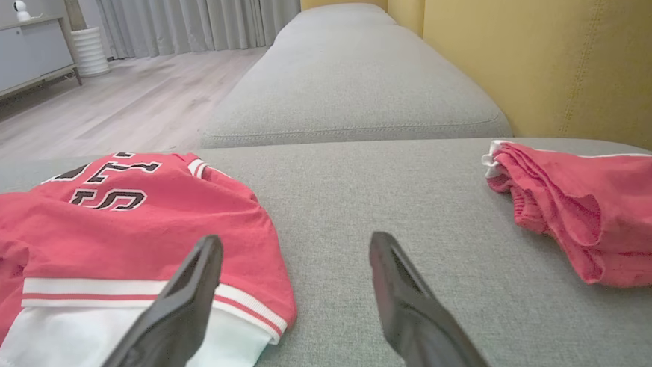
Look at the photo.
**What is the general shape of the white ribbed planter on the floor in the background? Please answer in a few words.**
Roughly cylindrical

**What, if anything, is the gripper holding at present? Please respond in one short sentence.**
The gripper is not holding anything.

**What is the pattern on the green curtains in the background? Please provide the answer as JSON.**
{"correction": "The curtains are grey, not green.", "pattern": "no printed pattern visible, only vertical folds"}

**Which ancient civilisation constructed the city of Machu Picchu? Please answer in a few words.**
The Inca civilisation

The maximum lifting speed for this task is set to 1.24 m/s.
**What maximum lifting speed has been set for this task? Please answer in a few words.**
1.24 m/s

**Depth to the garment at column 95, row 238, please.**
22.4 centimeters

